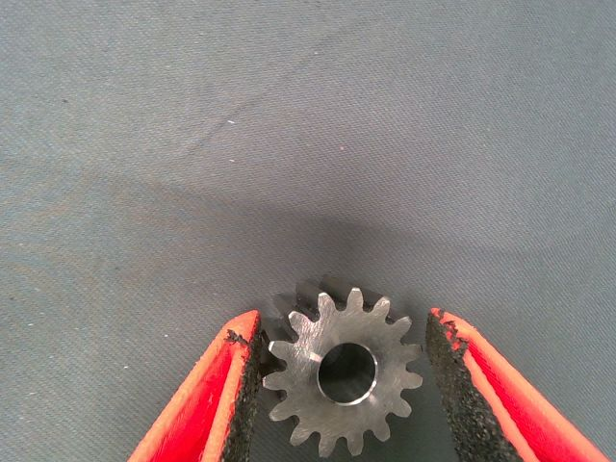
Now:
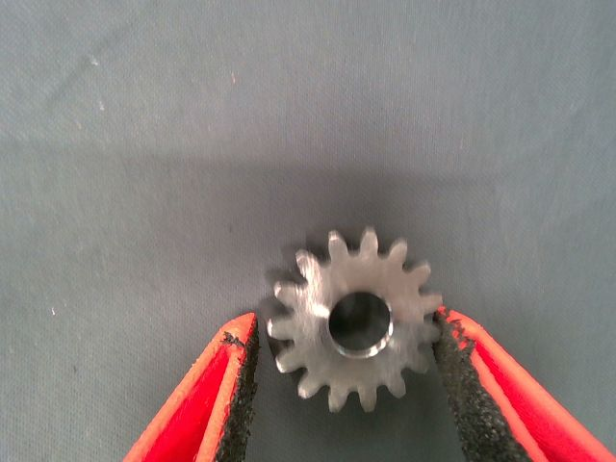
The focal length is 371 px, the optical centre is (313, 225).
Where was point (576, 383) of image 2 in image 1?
hidden
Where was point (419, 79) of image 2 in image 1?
[489, 161]
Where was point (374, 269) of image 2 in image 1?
moved
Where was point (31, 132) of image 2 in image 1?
[171, 175]
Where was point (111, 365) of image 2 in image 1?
hidden
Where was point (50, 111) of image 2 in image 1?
[189, 159]
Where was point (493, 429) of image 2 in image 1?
on the gripper
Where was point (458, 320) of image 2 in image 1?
on the gripper
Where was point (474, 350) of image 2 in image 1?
on the gripper
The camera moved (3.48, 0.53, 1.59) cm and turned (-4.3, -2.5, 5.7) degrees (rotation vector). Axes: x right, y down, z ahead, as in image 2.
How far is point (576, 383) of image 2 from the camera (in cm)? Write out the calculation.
In image 1: hidden, so can't triangulate
Depth ≈ 12.9 cm
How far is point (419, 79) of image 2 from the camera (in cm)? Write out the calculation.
In image 1: (489, 161)
Lens distortion: small
With the camera's turn undone = (489, 161) rotated by (4.3, 2.5, -5.7) degrees = (504, 111)
Shift in x = 504 - 419 = 85 px
Pixels from centre = 504 - 313 = 191 px
Depth = (focal length * move right - pixels from centre * move ahead) / shift = (371 * 3.48 - 191 * 1.59) / 85 = (1291.08 - 303.69) / 85 = 987.39 / 85 = 11.6 cm
